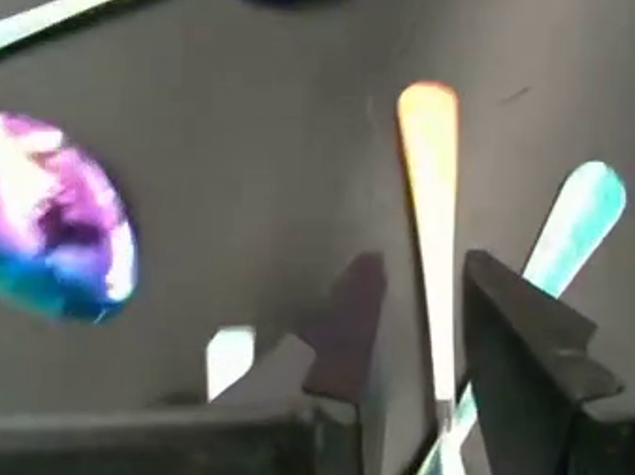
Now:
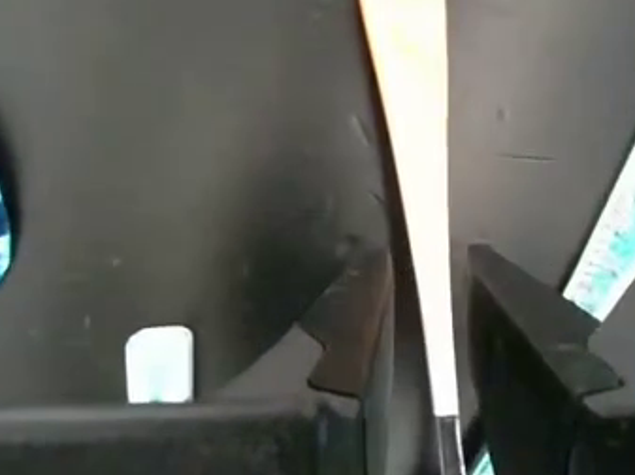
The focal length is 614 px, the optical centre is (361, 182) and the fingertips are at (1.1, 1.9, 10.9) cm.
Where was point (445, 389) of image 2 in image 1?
[438, 374]
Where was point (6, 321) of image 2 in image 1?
[128, 324]
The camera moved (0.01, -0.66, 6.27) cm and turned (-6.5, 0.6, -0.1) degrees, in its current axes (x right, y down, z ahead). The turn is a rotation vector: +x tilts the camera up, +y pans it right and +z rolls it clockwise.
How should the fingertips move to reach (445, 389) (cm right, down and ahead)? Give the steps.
In image 1: (438, 374)
Lens distortion: small
Corrected for the turn = (438, 374) rotated by (6.5, -0.6, 0.1) degrees = (429, 300)
Disparity in y = 300 - 389 = -89 px
Pixels from centre = 300 - 182 = 118 px
Depth = (focal length × move down - pixels from centre × move ahead) / disparity = (614 × (-0.66) - 118 × 6.27) / (-89) = (-405.24 - 739.86) / (-89) = -1145.1 / (-89) = 12.9 cm
Right of the camera = (x - centre x) × depth / focal length = (445 - 361) × 12.9 / 614 = 1.8 cm
Down from the camera = (y - centre y) × depth / focal length = (389 - 182) × 12.9 / 614 = 4.3 cm
From the fingertips = (right, down, depth) - fingertips = (1.8, 4.3, 12.9) - (1.1, 1.9, 10.9) = (0.7, 2.4, 2.0) cm
Between the fingers? no
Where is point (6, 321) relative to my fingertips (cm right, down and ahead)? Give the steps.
In image 1: (128, 324)
Lens distortion: small
Corrected for the turn = (128, 324) rotated by (6.5, -0.6, 0.1) degrees = (125, 252)
Disparity in x = 125 - 6 = 119 px
Pixels from centre = 125 - 361 = -236 px
Depth = (focal length × move right - pixels from centre × move ahead) / disparity = (614 × 0.01 - (-236) × 6.27) / 119 = (6.14 - (-1479.72)) / 119 = 1485.86 / 119 = 12.5 cm
Right of the camera = (x - centre x) × depth / focal length = (6 - 361) × 12.5 / 614 = -7.2 cm
Down from the camera = (y - centre y) × depth / focal length = (321 - 182) × 12.5 / 614 = 2.8 cm
From the fingertips = (right, down, depth) - fingertips = (-7.2, 2.8, 12.5) - (1.1, 1.9, 10.9) = (-8.3, 0.9, 1.6) cm
Between the fingers? no
